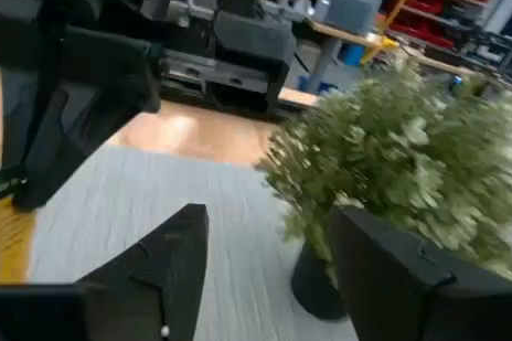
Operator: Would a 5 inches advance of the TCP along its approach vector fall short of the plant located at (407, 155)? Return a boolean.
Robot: False
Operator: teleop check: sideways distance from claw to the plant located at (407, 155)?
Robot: That's 3.5 inches right.
